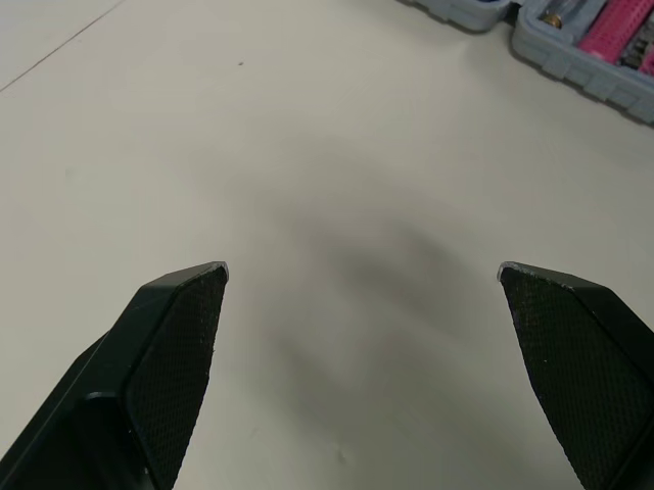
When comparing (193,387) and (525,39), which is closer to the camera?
(193,387)

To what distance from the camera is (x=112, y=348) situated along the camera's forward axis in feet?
0.198

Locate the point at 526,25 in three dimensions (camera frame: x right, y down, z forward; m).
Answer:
(0.115, -0.128, 0.232)

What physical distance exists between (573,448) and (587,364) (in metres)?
0.017

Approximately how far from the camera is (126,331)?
2.49 inches

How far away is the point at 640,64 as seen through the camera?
8.88 inches

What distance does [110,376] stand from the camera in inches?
2.21

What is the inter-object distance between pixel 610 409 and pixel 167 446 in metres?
0.072

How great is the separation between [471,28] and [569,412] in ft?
0.835

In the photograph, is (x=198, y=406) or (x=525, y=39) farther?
(x=525, y=39)

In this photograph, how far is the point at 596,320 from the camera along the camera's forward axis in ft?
0.221

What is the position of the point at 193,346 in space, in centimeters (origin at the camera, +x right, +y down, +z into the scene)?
(-2.6, 2.0, 7.8)

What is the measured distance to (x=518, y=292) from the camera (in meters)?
0.095

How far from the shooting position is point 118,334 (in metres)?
0.063

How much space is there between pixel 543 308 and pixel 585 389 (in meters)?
0.019

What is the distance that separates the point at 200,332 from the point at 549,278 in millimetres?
72

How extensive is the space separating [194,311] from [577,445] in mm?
75

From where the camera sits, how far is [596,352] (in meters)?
0.066

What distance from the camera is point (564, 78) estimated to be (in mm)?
241

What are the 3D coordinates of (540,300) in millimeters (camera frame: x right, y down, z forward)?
(45, 12, 85)
